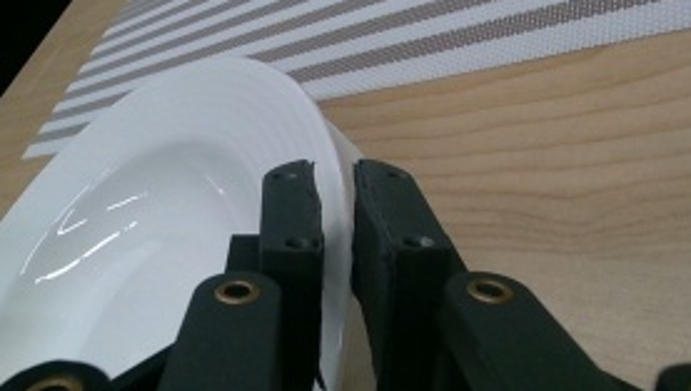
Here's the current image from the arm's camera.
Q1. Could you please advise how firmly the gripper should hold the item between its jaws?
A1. Gently but securely, keeping it level.

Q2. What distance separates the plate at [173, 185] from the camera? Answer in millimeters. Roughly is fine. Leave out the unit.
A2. 200

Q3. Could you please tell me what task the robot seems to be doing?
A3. The gripper seems to be grasping a white dish by its rim, perhaps to move it.

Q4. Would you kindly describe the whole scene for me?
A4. A black gripper has its two jaws on either side of the rim of a shiny white dish. The dish is on a light wooden surface, with a striped white and grey-brown placemat behind it.

